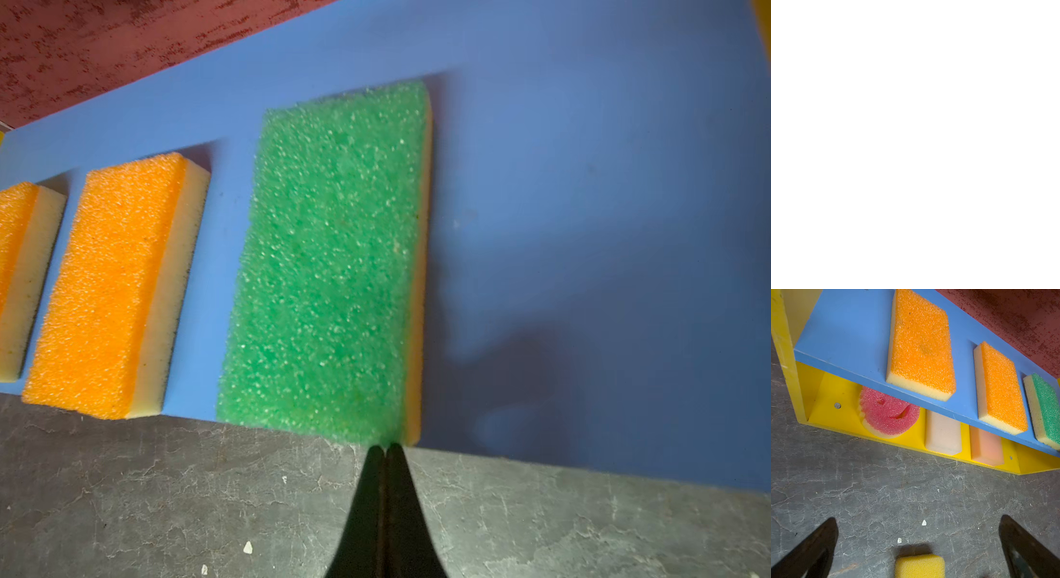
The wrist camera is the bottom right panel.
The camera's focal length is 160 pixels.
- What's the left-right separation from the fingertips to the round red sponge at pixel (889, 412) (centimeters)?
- Something like 4.3 centimeters left.
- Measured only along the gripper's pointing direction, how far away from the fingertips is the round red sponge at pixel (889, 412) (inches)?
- About 7.2 inches.
